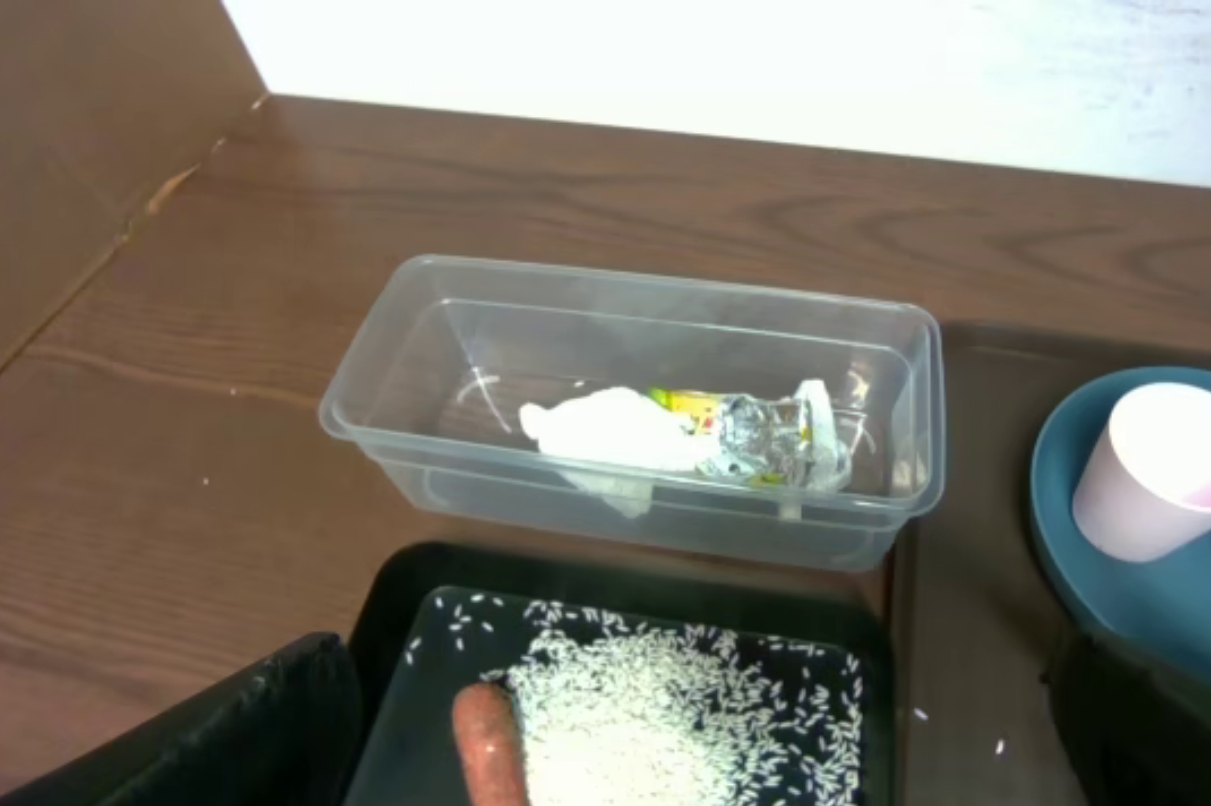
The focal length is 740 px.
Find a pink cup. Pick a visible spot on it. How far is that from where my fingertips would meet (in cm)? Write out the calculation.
Where the fingertips would meet: at (690, 669), depth ≈ 9.5 cm
Pink cup: at (1182, 460), depth ≈ 38.0 cm
Forward = object depth − fingertip depth = 38.0 − 9.5 = 28.5 cm
Right of the fingertips ≈ 25.3 cm
Down from the fingertips ≈ -0.7 cm
Straight-line distance = √(forward² + right² + down²) = √(28.5² + 25.3² + (-0.7)²) = 38.1 cm
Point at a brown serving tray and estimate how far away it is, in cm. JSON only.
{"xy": [981, 621], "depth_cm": 40.0}
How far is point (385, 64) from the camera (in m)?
0.682
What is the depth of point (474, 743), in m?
0.346
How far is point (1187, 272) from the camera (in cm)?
55.3
